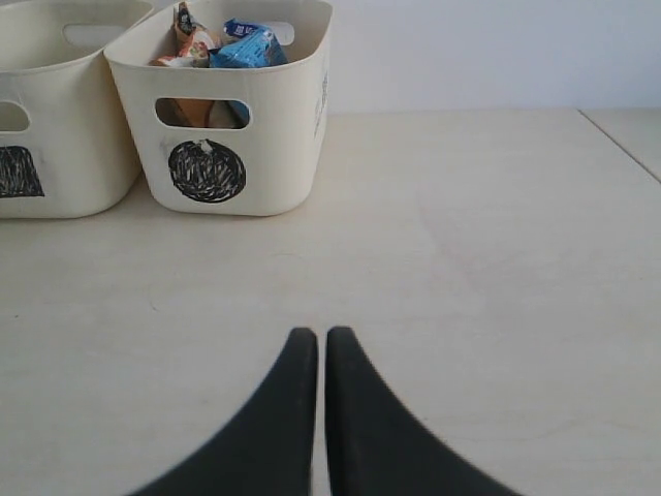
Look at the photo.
**Question:** Pixel x=476, y=111 is further than pixel x=482, y=408 by how much? Measure in meters. No need to be exact.
**Answer:** Approximately 0.37 m.

**Question:** Is pixel x=307, y=419 or pixel x=316, y=117 the nearer one?
**Answer:** Pixel x=307, y=419.

**Question:** Give me the depth of pixel x=368, y=75. Measure in meters. No need to be exact.
**Answer:** Approximately 0.64 m.

**Question:** What is the distance between the camera and pixel x=85, y=481? Measure in meters. No need to be exact.
**Answer:** Approximately 0.28 m.

**Question:** Would you say pixel x=321, y=24 lies more than 0.33 m from where the camera is? (Y/N)
**Answer:** Y.

**Question:** If I drew a straight line from pixel x=85, y=481 to pixel x=316, y=117, how long would it be? Measure in meters. No need to be exact.
**Answer:** Approximately 0.34 m.

